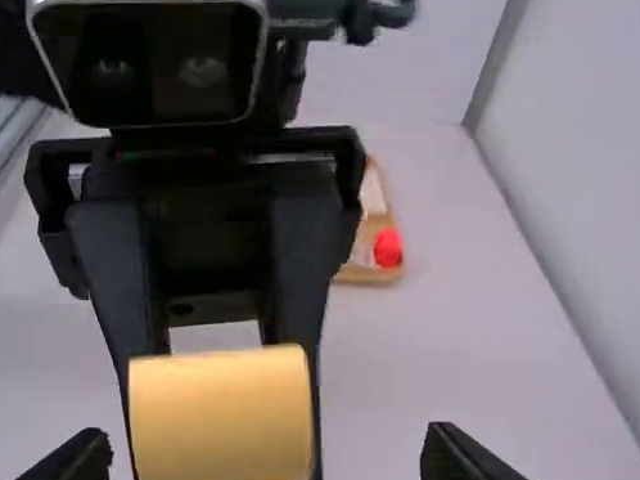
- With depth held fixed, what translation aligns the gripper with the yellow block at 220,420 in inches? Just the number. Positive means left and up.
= +0.3, +0.4
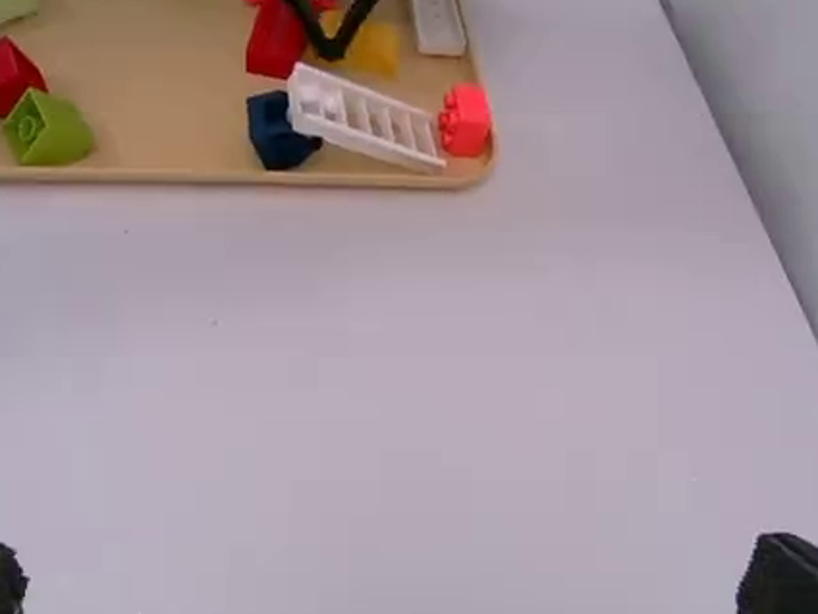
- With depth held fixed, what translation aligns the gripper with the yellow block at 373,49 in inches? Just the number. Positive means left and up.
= +0.3, +0.3
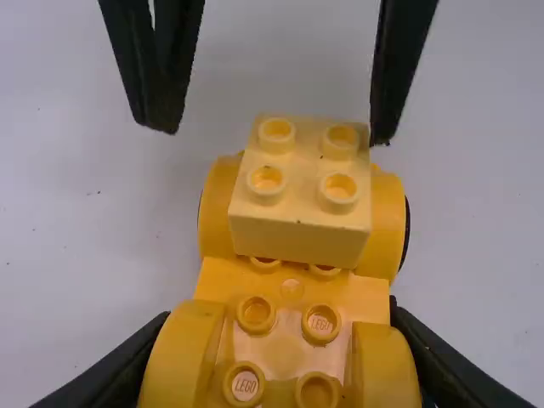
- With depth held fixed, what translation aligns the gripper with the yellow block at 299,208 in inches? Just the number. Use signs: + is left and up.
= -0.2, +1.5
